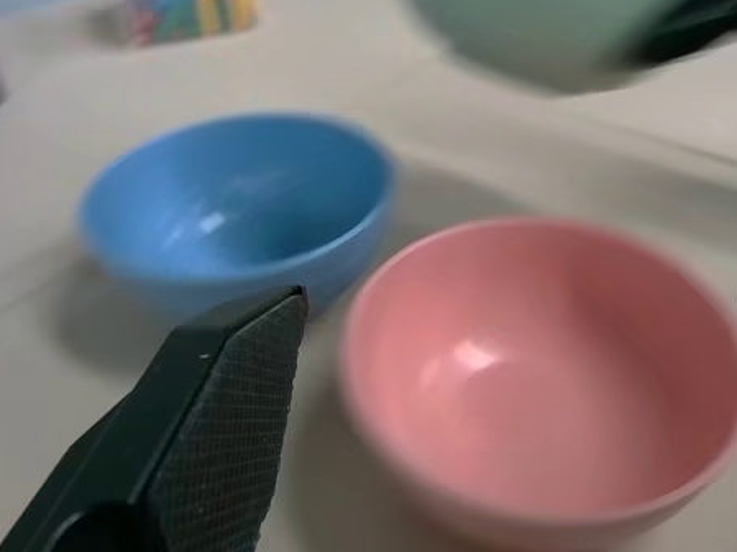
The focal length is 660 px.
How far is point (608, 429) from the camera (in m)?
0.241
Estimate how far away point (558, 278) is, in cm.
27.1
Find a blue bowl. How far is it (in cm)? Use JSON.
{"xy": [228, 209], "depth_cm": 34.0}
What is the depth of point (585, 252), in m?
0.265
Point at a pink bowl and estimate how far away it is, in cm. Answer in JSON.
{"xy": [545, 378], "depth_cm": 25.9}
